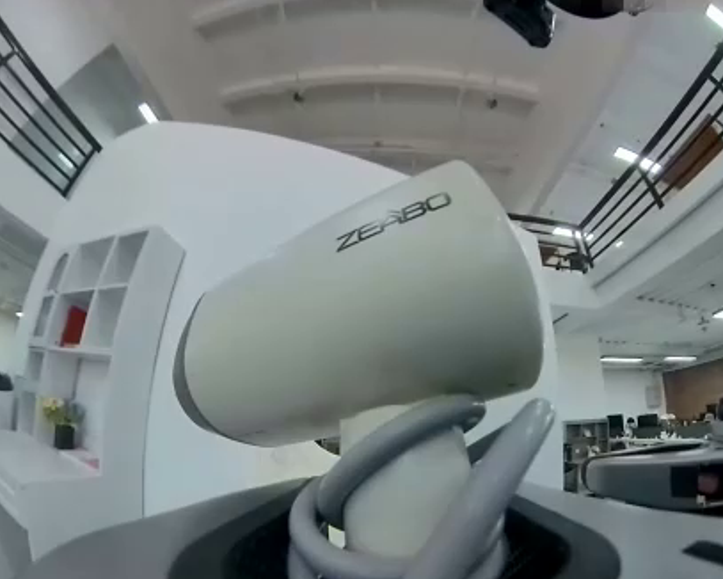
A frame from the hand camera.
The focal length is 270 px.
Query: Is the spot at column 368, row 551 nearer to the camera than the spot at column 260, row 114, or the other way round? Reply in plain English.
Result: Should be the spot at column 368, row 551.
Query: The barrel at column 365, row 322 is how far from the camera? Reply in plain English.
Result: The barrel at column 365, row 322 sits about 8.6 centimeters away.
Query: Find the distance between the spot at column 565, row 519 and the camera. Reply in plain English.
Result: 4.4 centimeters.
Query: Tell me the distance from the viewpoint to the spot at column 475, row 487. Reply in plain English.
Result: 5.5 centimeters, roughly.
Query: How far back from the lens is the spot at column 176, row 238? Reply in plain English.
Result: I'd estimate 146.5 centimeters.
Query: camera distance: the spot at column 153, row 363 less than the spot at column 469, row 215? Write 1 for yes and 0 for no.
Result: 0
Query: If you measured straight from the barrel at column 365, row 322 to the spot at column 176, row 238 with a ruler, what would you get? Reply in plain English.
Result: Roughly 178.1 centimeters in a straight line.
